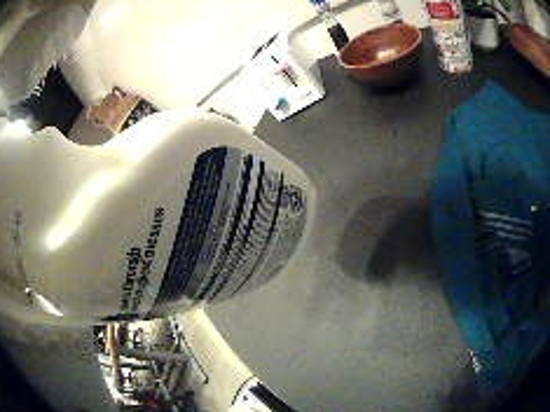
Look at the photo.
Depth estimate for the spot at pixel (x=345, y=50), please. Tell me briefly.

Looks like 11.3 inches.

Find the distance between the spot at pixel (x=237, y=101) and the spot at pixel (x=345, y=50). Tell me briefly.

Roughly 38.4 inches in a straight line.

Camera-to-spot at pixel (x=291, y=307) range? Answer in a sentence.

The depth is 10.5 inches.

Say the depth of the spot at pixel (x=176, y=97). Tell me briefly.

Depth: 47.7 inches.

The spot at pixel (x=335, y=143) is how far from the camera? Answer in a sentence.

It's roughly 13.2 inches from the lens.

